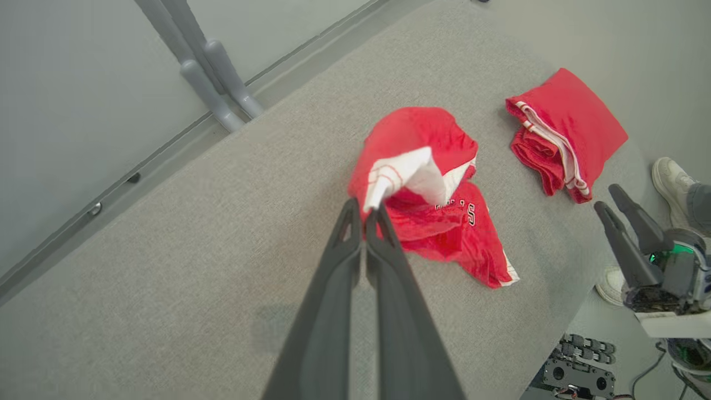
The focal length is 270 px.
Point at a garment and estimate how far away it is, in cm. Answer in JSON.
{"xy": [571, 135], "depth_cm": 36.4}
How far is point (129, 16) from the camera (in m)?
0.38
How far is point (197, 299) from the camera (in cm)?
28.4
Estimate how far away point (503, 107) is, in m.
0.40
